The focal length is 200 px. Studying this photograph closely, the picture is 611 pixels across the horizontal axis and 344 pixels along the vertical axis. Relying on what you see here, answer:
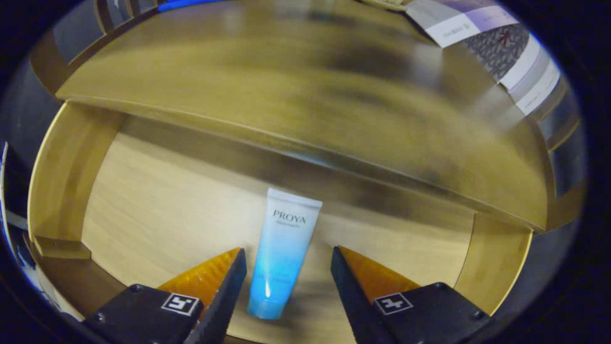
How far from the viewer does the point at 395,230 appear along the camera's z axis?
17.2 cm

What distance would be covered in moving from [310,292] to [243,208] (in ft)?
0.348

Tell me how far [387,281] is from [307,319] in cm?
10.7

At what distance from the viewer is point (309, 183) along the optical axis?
6.95 inches

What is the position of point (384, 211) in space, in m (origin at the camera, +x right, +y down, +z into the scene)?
(0.076, 0.043, 0.177)

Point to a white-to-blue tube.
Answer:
[281, 254]

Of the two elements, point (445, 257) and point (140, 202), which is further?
point (445, 257)

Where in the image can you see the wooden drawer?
(68, 170)

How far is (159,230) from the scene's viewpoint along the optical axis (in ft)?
0.467

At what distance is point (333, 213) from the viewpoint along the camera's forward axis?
0.561ft

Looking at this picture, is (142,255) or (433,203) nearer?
(142,255)

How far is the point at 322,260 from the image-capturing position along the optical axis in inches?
6.18

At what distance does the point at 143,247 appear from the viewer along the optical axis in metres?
0.133

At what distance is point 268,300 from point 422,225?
0.547ft

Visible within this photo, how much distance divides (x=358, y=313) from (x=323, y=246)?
8.7cm

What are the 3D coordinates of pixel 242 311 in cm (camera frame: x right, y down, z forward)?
(-5.5, 14.9, 13.3)

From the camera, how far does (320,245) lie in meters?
0.160

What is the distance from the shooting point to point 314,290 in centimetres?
14.7

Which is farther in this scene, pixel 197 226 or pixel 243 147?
pixel 243 147

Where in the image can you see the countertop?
(286, 64)
